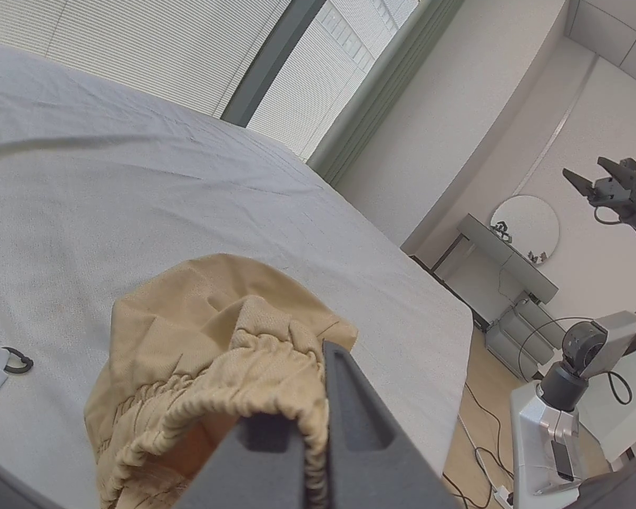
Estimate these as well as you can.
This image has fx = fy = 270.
Input: what is distance of the point at <515, 215> to the camera
Output: about 2.29 meters
Input: Given the point at <67, 136> and the point at <432, 63>, return the one farther from the camera.
Output: the point at <432, 63>
Input: Need depth of the point at <457, 266> from the camera.
Output: about 2.61 meters
Input: When you look at this photo, can you tell me which of the two, the point at <413, 78> or the point at <260, 118>, is positioned farther away from the camera that took it?
Output: the point at <413, 78>
